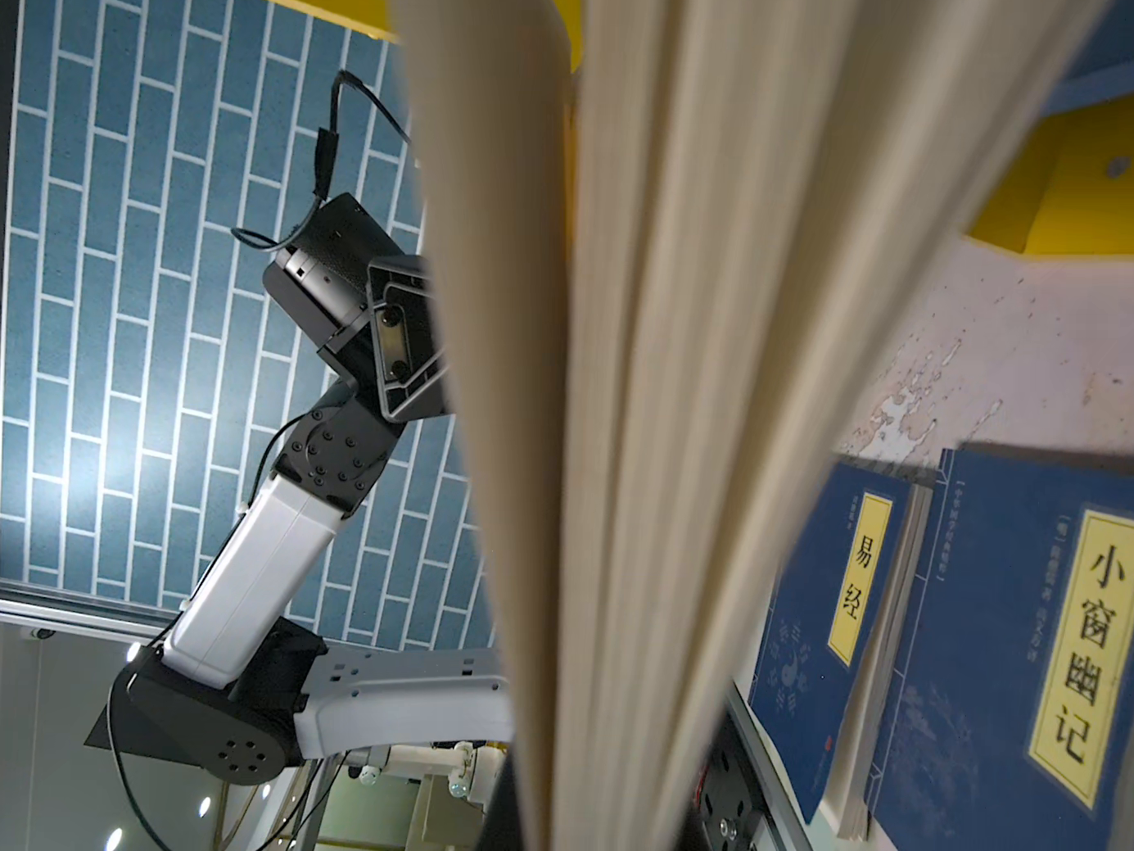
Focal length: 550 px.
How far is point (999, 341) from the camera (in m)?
0.293
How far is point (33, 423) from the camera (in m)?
0.677
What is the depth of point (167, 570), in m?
0.736
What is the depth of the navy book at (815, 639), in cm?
33.4
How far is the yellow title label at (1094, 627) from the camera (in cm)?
18.7
